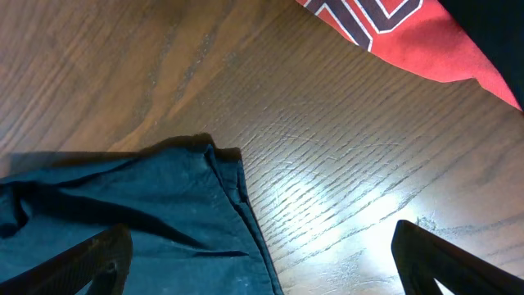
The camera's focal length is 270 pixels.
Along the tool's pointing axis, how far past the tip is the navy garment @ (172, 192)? approximately 0.114 m
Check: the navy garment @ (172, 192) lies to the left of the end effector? yes
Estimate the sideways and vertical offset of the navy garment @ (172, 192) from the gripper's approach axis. 0.074 m left, then 0.057 m down
